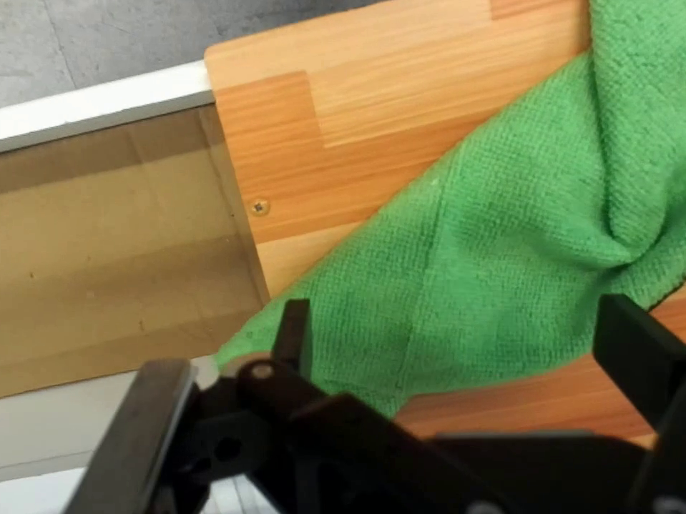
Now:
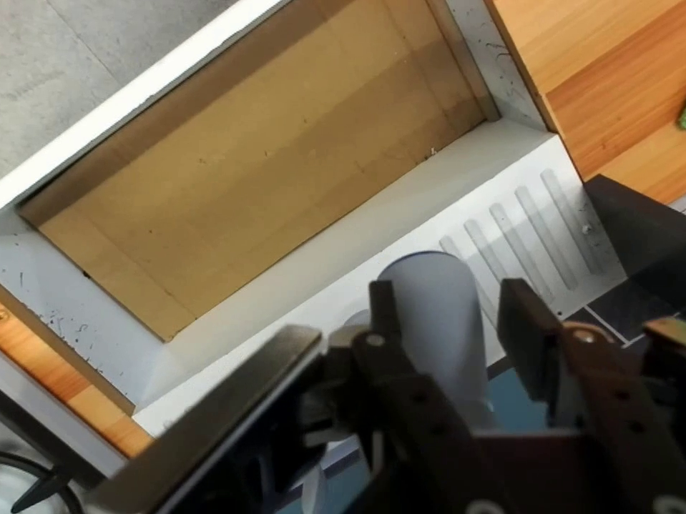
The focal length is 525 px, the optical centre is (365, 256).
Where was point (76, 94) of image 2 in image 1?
[36, 99]
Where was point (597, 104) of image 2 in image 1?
hidden
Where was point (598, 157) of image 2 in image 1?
hidden
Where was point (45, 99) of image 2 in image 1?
[4, 91]
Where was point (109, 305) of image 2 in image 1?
out of view
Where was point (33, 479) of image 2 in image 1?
out of view
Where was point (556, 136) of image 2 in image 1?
hidden
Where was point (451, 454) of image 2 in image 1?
on the gripper
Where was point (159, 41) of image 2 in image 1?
hidden
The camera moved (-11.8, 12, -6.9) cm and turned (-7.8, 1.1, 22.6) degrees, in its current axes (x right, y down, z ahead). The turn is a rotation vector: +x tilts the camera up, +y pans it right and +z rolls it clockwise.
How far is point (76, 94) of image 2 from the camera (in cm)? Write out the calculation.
In image 1: (36, 99)
Lens distortion: small
Corrected for the turn = (36, 99) rotated by (7.8, -1.1, -22.6) degrees = (-41, 167)
Disparity in x = -41 - 76 = -117 px
Pixels from centre = -41 - 365 = -406 px
Depth = (focal length * move right - pixels from centre * move ahead) / disparity = (525 * (-11.8) - (-406) * (-6.9)) / (-117) = (-6195 - 2801.4) / (-117) = -8996.4 / (-117) = 76.9 cm
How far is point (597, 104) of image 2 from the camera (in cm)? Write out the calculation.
In image 1: hidden, so can't triangulate
Estimated depth: about 30.2 cm
